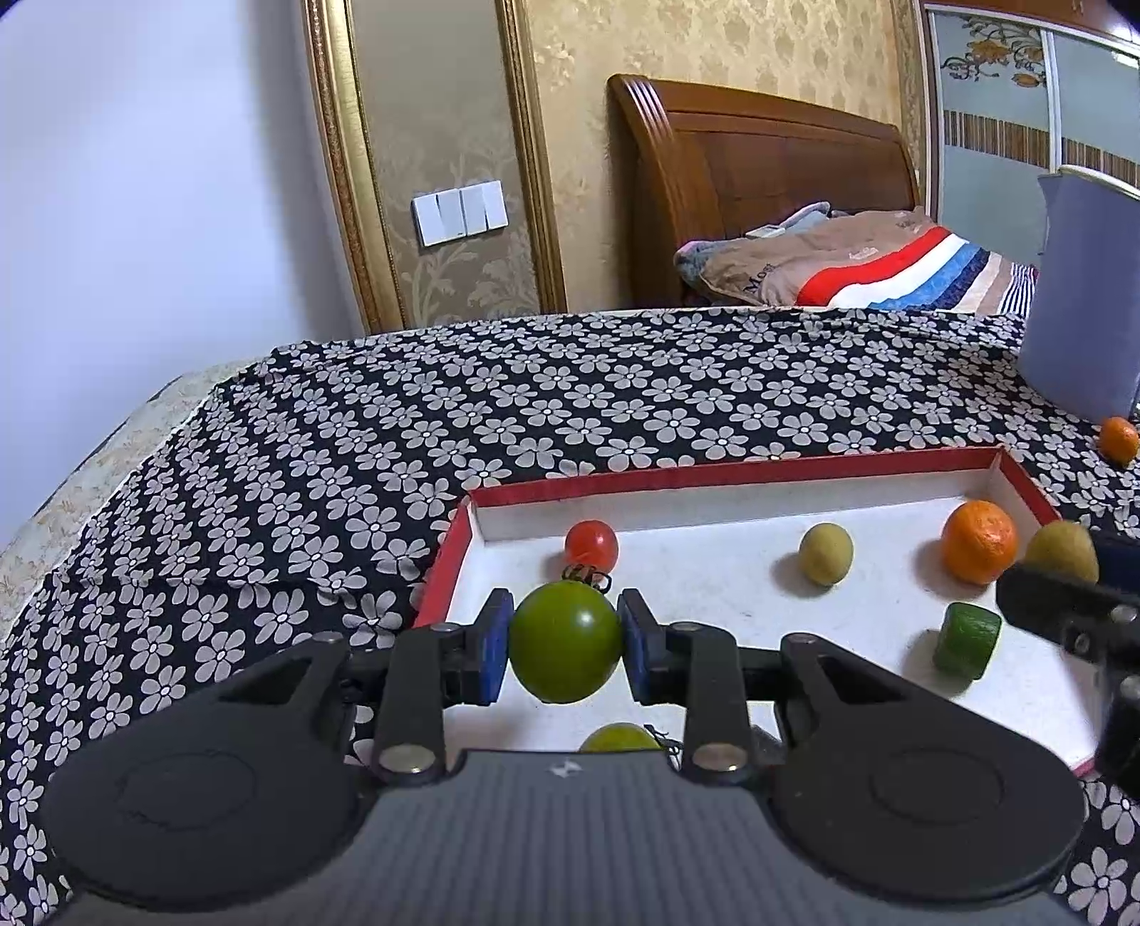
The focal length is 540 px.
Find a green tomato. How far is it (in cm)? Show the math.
Pixel: (563, 644)
Edges: (522, 600), (604, 682)
Size in pixels = √((604 − 522)² + (682 − 600)²) = 116 px
Real size ≈ 3.0 cm
Distance = focal length × real size ÷ size in pixels = 540 × 3.0 ÷ 116 = 14.0 cm
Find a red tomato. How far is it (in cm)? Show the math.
Pixel: (591, 541)
Edges: (565, 537), (617, 550)
Size in pixels = √((617 − 565)² + (550 − 537)²) = 54 px
Real size ≈ 2.5 cm
Distance = focal length × real size ÷ size in pixels = 540 × 2.5 ÷ 54 = 25.0 cm
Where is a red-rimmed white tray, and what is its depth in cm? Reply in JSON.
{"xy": [710, 538], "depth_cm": 26.4}
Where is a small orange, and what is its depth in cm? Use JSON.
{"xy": [980, 535], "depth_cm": 19.7}
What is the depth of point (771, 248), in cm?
101.8
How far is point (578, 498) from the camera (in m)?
0.264
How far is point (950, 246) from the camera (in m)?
1.313
